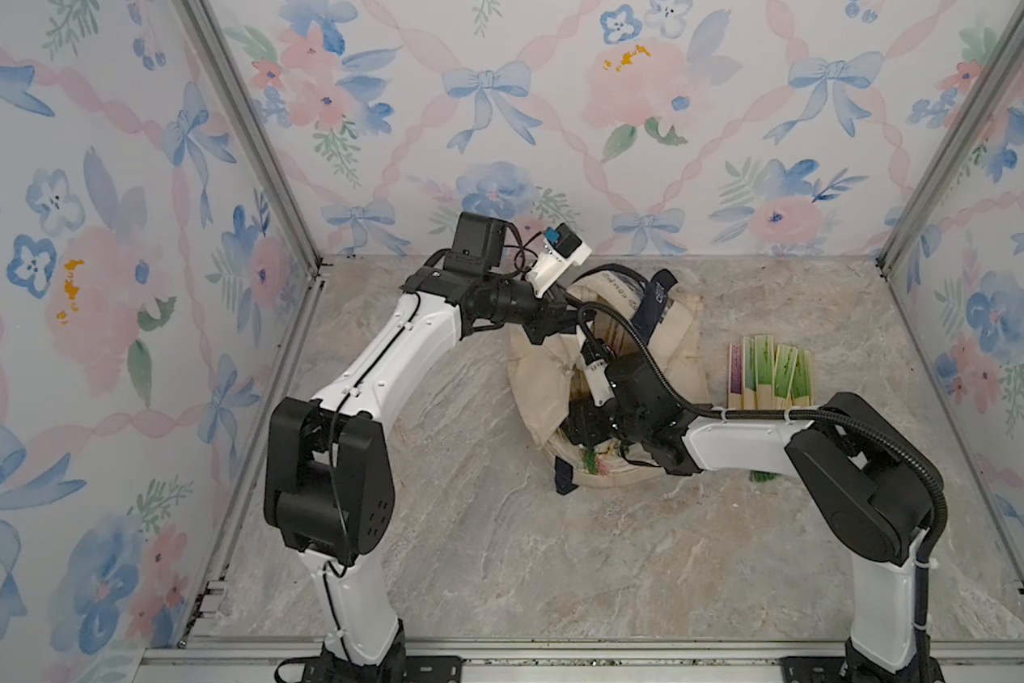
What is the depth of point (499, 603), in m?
0.825
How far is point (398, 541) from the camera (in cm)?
87.7
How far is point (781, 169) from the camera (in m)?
1.114
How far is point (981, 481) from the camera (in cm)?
99.0
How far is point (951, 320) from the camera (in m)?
1.089
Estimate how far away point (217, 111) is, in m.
0.961
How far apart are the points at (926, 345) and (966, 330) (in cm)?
12.3
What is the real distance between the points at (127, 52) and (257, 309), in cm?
45.0
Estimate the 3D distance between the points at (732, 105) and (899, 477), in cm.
69.3
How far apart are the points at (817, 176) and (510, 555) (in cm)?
86.2
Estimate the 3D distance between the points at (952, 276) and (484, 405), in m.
0.862
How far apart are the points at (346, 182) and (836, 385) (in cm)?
96.1
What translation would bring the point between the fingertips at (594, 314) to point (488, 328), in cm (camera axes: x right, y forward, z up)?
-14.0, -4.9, -2.0
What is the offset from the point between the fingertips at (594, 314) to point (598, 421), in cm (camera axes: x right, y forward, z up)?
0.7, 2.7, -15.3
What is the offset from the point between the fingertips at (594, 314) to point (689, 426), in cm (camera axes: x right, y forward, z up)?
10.9, -11.6, -13.5
